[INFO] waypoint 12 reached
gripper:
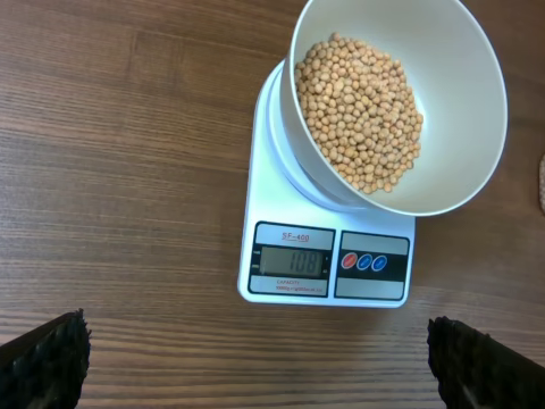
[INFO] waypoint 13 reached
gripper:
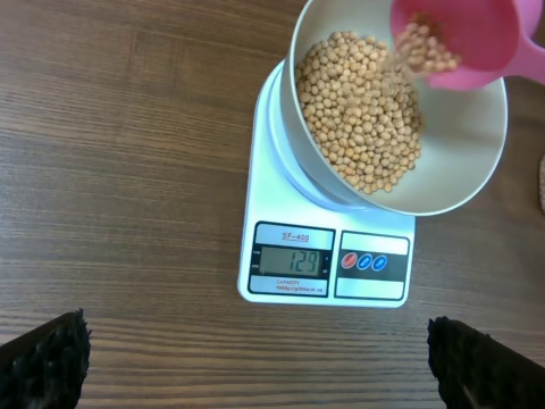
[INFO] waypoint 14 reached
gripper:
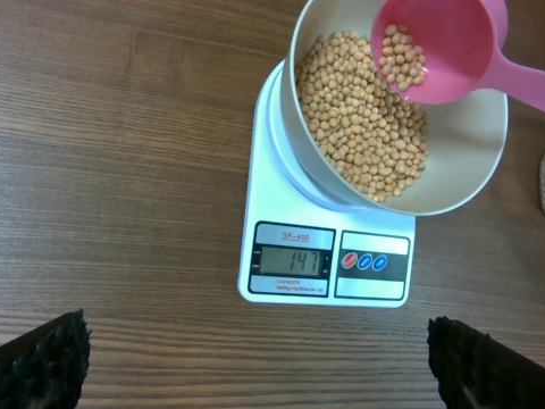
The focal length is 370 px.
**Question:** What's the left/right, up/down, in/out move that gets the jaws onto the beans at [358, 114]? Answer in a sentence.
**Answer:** Along the gripper's own axes, the beans at [358, 114] are offset from the fingertips by 6.7cm to the right, 1.2cm up and 20.8cm forward.

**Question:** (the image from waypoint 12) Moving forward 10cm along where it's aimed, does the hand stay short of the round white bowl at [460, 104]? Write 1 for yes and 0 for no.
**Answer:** 1

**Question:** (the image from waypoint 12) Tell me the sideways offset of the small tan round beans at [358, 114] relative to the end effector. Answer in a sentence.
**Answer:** To line the gripper up with the small tan round beans at [358, 114], it needs to move 6.7cm to the right.

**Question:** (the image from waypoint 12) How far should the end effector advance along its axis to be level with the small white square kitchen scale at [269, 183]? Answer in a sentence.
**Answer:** Along the tool axis, the small white square kitchen scale at [269, 183] sits beyond the tool tip by 19.2cm.

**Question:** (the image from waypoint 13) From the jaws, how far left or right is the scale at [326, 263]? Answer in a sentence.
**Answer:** The side-to-side move that centers the gripper on the scale at [326, 263] is 4.7cm to the right.

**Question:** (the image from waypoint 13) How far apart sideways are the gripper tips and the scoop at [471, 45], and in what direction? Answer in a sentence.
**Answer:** The side offset from the fingertips to the scoop at [471, 45] works out to 11.2cm to the right.

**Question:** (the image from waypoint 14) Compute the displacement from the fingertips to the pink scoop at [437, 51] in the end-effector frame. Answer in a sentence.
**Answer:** The three-part move needed to put the fingertips on the pink scoop at [437, 51] is 10.3cm to the right, 5.8cm up and 17.3cm forward.

